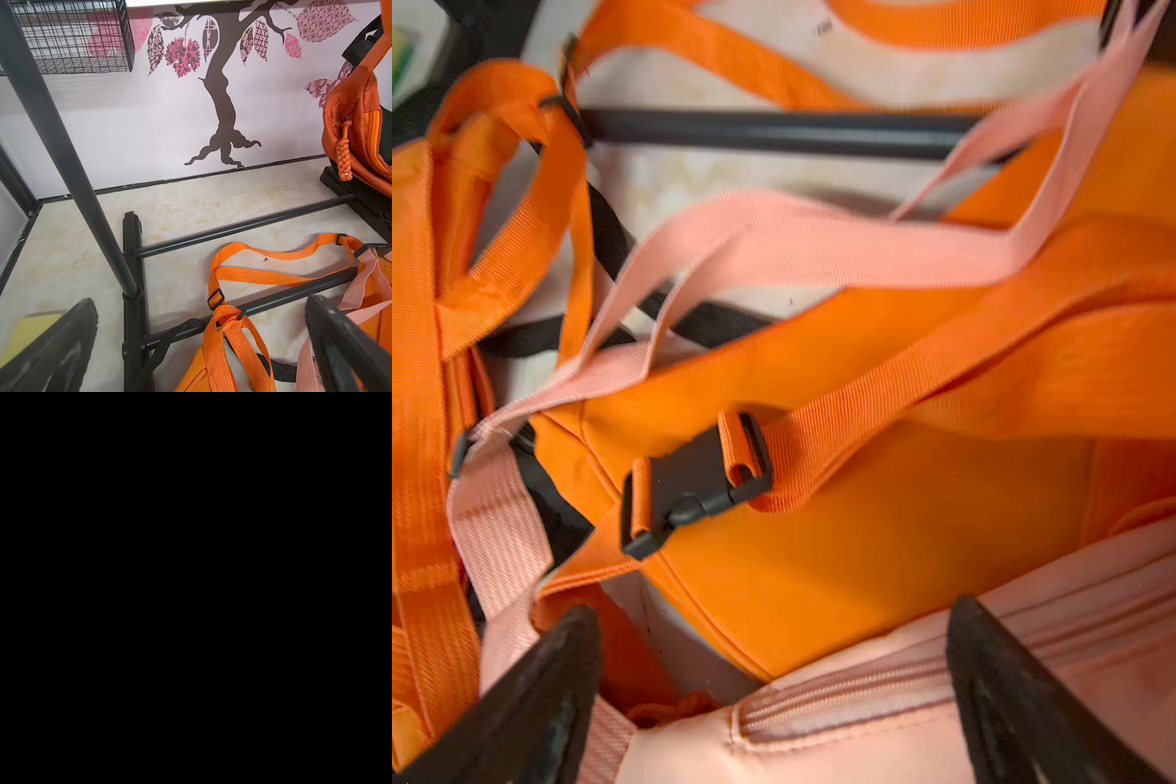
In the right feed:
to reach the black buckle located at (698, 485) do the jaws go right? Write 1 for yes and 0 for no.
0
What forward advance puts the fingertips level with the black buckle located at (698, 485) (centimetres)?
7.2 cm
